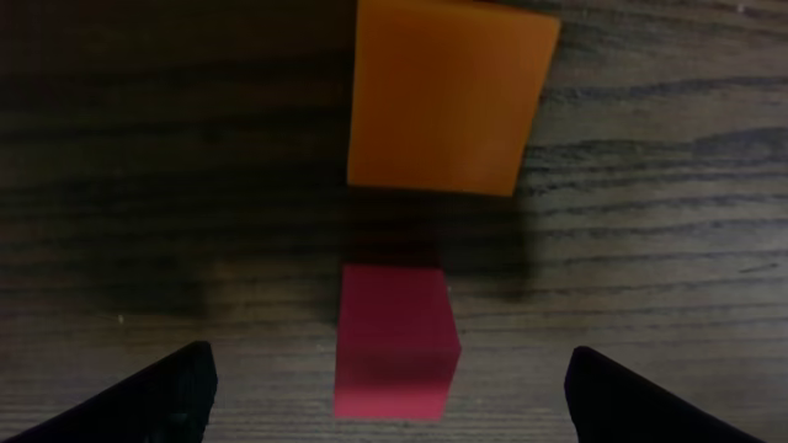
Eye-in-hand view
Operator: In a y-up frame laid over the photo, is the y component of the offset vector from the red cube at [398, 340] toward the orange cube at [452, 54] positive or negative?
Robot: Positive
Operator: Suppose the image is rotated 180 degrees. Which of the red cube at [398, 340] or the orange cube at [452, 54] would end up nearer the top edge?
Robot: The red cube
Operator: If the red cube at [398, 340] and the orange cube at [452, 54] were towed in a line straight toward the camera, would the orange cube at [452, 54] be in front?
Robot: Yes
